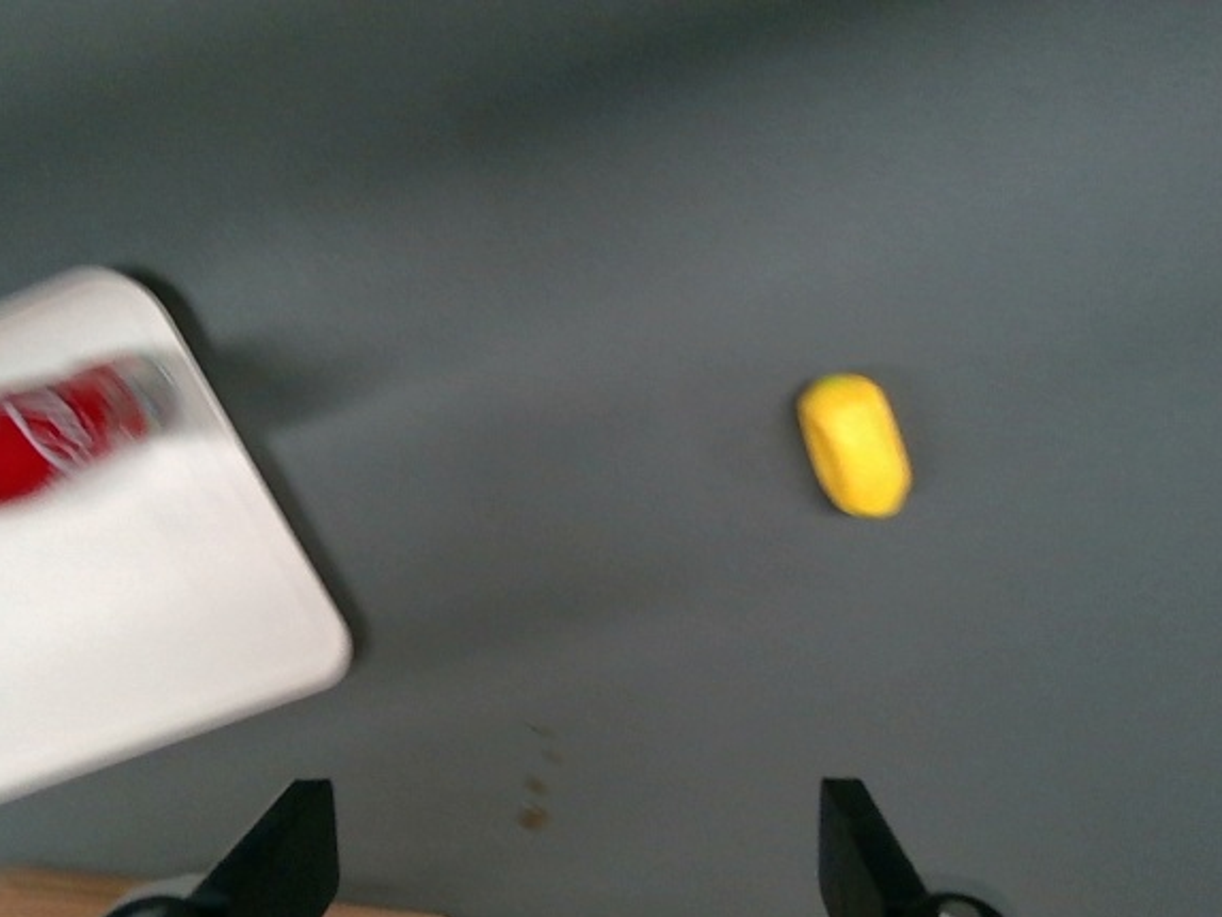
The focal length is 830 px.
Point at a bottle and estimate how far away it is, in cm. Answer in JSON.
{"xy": [5, 446], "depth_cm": 34.5}
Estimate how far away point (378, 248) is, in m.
0.43
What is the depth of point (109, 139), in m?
0.41
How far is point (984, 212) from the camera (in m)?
0.42
